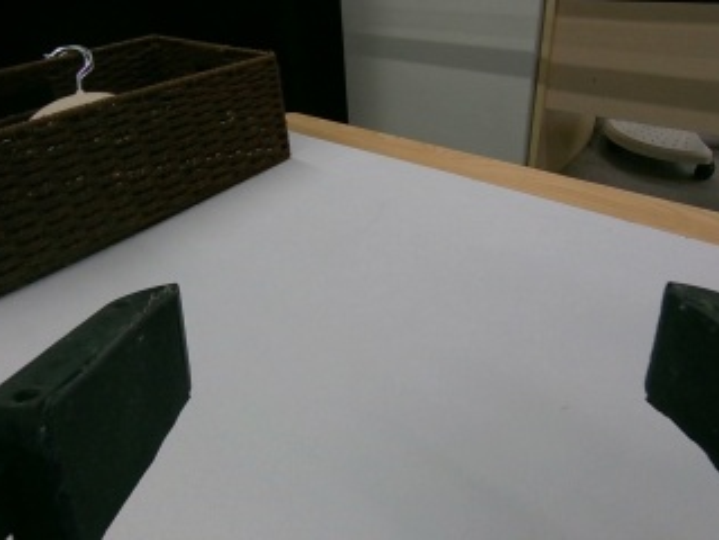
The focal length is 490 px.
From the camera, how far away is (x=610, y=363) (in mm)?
294

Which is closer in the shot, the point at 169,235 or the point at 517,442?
the point at 517,442

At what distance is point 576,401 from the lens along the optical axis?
0.902 ft

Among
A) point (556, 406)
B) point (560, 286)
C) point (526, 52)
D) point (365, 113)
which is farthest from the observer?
point (365, 113)

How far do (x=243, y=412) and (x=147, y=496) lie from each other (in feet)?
0.211

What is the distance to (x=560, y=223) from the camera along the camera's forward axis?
423 millimetres

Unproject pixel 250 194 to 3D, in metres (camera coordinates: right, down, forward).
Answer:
(-0.115, -0.080, 0.522)

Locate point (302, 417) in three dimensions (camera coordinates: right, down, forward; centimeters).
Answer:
(-3.3, 8.6, 28.5)

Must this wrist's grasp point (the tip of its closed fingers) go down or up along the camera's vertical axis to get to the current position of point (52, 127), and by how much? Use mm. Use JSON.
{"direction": "up", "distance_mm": 120}

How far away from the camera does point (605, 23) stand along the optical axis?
4.123ft

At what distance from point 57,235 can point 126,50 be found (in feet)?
1.151

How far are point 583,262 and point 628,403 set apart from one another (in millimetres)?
138

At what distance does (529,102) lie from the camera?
1462 mm

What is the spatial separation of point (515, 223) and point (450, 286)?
0.354 feet

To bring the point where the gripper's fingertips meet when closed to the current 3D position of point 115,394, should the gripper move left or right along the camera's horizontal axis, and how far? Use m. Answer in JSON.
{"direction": "left", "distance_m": 0.047}

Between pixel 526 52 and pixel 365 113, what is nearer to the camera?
pixel 526 52

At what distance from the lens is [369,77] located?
174.6cm

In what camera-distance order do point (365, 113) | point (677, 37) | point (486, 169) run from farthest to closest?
point (365, 113) → point (677, 37) → point (486, 169)

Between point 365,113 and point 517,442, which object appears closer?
point 517,442

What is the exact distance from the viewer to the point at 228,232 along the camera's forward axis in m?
0.464

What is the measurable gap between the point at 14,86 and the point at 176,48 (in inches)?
7.55

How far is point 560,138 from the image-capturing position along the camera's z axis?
167.4 cm

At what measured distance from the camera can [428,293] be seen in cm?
36.4

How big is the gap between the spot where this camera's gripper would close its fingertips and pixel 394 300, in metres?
0.251

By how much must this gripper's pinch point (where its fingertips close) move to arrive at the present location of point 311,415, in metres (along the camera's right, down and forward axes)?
(-0.040, 0.078, 0.173)

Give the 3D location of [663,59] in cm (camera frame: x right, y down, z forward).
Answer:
(77.3, -53.4, 120.9)
